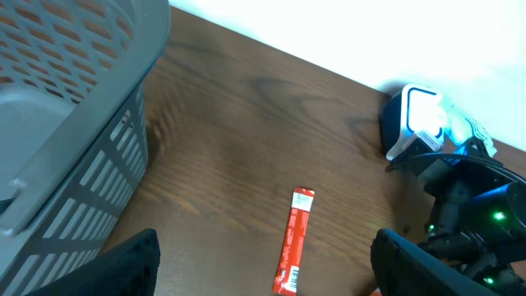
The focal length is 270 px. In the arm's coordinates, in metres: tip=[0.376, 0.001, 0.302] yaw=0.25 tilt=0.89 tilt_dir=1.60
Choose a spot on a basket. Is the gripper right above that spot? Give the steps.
Basket: pixel (80, 45)
Where the gripper would land: (207, 256)
Gap right in the image ≈ -0.144 m
Gap up in the image ≈ 0.179 m
Image right, in the arm's axes = (cos(yaw), sin(yaw)) = (cos(0.25), sin(0.25)) = (0.969, 0.247)
Image up, in the arm's axes = (-sin(yaw), cos(yaw)) = (-0.247, 0.969)
Move = gap right × image right + gap up × image up = -0.144 × (0.969, 0.247) + 0.179 × (-0.247, 0.969) = (-0.184, 0.138) m
Goal = tip + move = (0.376, 0.001) + (-0.184, 0.138) = (0.192, 0.139) m
Distance to move = √((-0.184)² + 0.138²) = 0.230 m
Lined up (within 0.02 m)? 0.230 ≥ 0.02, so no
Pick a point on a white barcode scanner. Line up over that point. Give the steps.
White barcode scanner: pixel (413, 117)
Where the gripper would land: (207, 256)
Gap right in the image ≈ 0.322 m
Gap up in the image ≈ 0.221 m
Image right, in the arm's axes = (cos(yaw), sin(yaw)) = (cos(0.25), sin(0.25)) = (0.969, 0.247)
Image up, in the arm's axes = (-sin(yaw), cos(yaw)) = (-0.247, 0.969)
Move = gap right × image right + gap up × image up = 0.322 × (0.969, 0.247) + 0.221 × (-0.247, 0.969) = (0.257, 0.294) m
Goal = tip + move = (0.376, 0.001) + (0.257, 0.294) = (0.633, 0.295) m
Distance to move = √(0.257² + 0.294²) = 0.390 m
Already lined up (within 0.02 m)? 0.390 ≥ 0.02, so no
